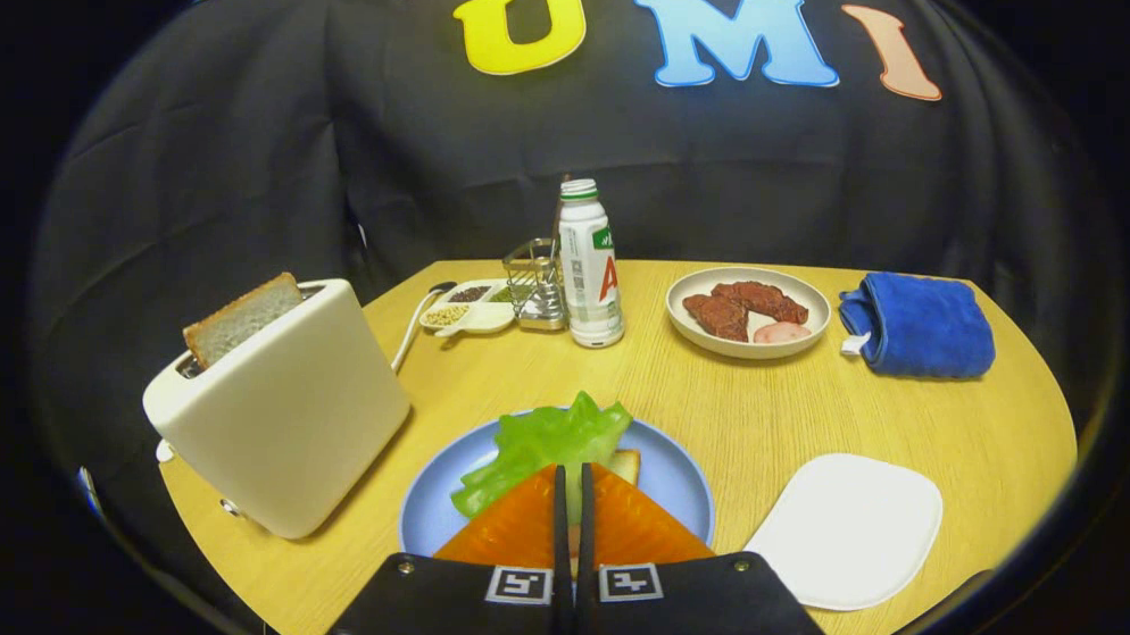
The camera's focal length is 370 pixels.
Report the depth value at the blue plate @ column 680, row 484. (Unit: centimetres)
About 22.4 centimetres.
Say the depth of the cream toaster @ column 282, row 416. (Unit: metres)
About 0.197 metres.
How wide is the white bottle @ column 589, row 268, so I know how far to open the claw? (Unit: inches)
About 2.3 inches.
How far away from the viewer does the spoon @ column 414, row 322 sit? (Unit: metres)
About 0.509 metres.
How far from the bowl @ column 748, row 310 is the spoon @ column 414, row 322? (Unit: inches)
About 18.2 inches.
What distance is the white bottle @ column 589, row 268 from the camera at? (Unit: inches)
About 15.2 inches.
